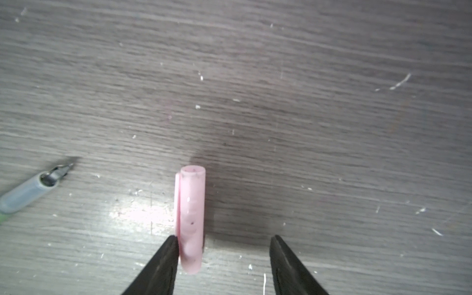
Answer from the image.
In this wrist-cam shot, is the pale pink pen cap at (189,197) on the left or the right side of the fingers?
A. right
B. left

B

